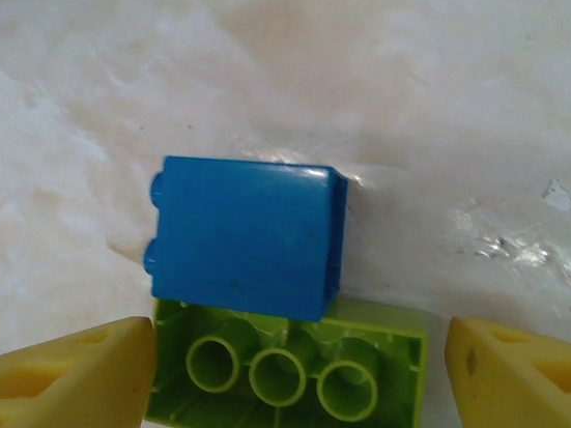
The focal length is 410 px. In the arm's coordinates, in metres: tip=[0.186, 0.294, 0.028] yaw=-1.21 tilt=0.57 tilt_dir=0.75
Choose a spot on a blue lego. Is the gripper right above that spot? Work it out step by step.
Blue lego: at (249, 240)
Going straight down, the gripper lands at: (305, 332)
Gap right in the image ≈ -0.009 m
Gap up in the image ≈ 0.022 m
Image right, in the arm's axes = (cos(yaw), sin(yaw)) = (cos(-1.21), sin(-1.21)) = (0.353, -0.936)
Image up, in the arm's axes = (-sin(yaw), cos(yaw)) = (0.936, 0.353)
Move = gap right × image right + gap up × image up = -0.009 × (0.353, -0.936) + 0.022 × (0.936, 0.353) = (0.017, 0.016) m
Target = tip + move = (0.186, 0.294) + (0.017, 0.016) = (0.203, 0.310) m
Distance to move = √(0.017² + 0.016²) = 0.023 m
Lined up (within 0.02 m)? 0.023 ≥ 0.02, so no
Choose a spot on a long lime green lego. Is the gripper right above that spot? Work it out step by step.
Long lime green lego: at (241, 370)
Going straight down, the gripper lands at: (305, 332)
Gap right in the image ≈ -0.015 m
Gap up in the image ≈ -0.009 m
Image right, in the arm's axes = (cos(yaw), sin(yaw)) = (cos(-1.21), sin(-1.21)) = (0.353, -0.936)
Image up, in the arm's axes = (-sin(yaw), cos(yaw)) = (0.936, 0.353)
Move = gap right × image right + gap up × image up = -0.015 × (0.353, -0.936) + (-0.009) × (0.936, 0.353) = (-0.014, 0.011) m
Target = tip + move = (0.186, 0.294) + (-0.014, 0.011) = (0.172, 0.305) m
Distance to move = √((-0.014)² + 0.011²) = 0.018 m
Lined up (within 0.02 m)? 0.018 < 0.02, so yes
